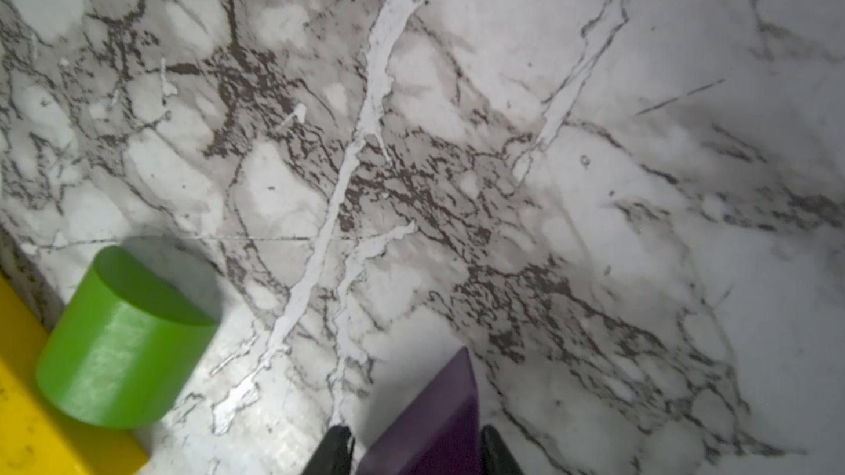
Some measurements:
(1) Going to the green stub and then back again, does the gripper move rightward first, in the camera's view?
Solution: no
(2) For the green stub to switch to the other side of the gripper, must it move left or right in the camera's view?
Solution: right
